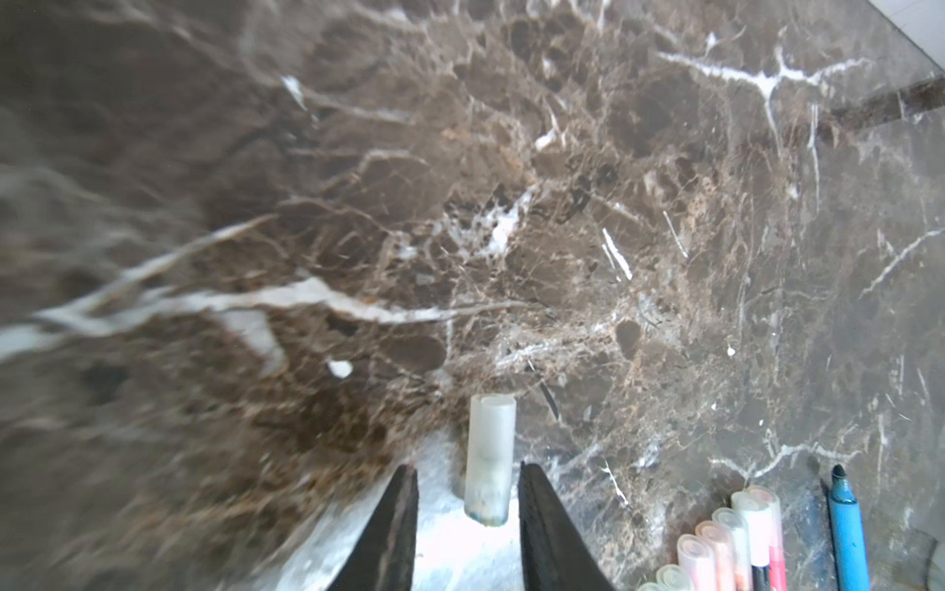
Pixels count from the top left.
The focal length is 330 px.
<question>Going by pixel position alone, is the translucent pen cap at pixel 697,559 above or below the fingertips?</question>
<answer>below</answer>
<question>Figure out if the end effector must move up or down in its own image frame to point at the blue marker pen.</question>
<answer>down</answer>
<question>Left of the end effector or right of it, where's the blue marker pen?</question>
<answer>right</answer>
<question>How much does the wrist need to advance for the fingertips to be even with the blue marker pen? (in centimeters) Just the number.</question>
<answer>8.6</answer>
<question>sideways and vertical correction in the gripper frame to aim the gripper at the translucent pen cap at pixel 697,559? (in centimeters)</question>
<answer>right 11.1 and down 9.0</answer>
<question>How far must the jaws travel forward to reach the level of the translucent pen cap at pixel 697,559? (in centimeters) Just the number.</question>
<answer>2.6</answer>
